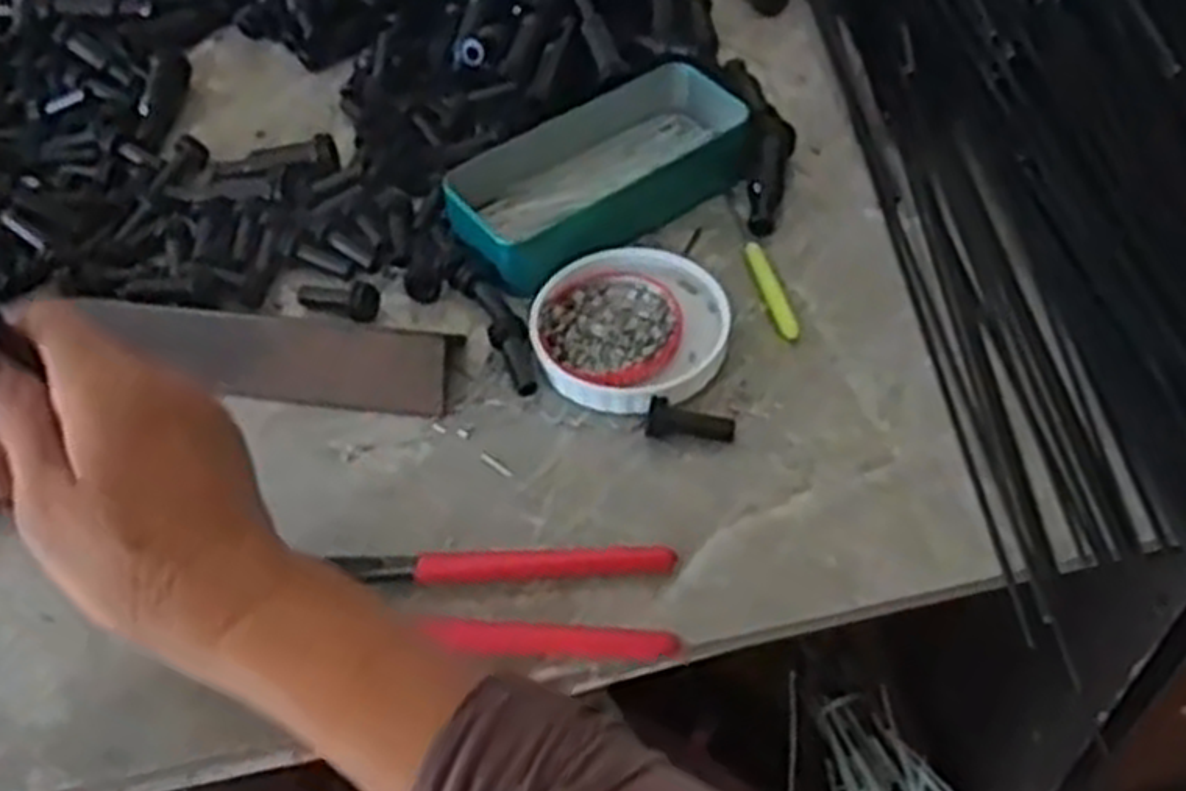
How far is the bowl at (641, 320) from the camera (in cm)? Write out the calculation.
Endpoints: (527, 327), (731, 327)
Actual size ≈ 9.5 cm
Apparent size = 731 - 527 = 204 px
Focal length ≈ 1180 px
Distance from the camera = focal length × actual size / apparent size = 1180 × 9.5 / 204 = 55.0 cm
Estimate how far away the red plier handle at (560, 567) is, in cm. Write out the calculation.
Endpoints: (411, 571), (678, 559)
Actual size ≈ 10.5 cm
Apparent size = √((678 - 411)² + (571 - 559)²) = 267 px
Distance from the camera = focal length × actual size / apparent size = 1180 × 10.5 / 267 = 46.4 cm
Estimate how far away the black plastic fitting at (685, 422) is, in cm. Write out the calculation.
Endpoints: (646, 415), (735, 427)
Actual size ≈ 3.9 cm
Apparent size = √((735 - 646)² + (427 - 415)²) = 90 px
Distance from the camera = focal length × actual size / apparent size = 1180 × 3.9 / 90 = 51.1 cm
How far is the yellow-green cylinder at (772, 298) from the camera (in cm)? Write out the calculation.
Endpoints: (749, 242), (794, 342)
Actual size ≈ 5.2 cm
Apparent size = √((794 - 749)² + (342 - 242)²) = 110 px
Distance from the camera = focal length × actual size / apparent size = 1180 × 5.2 / 110 = 55.8 cm
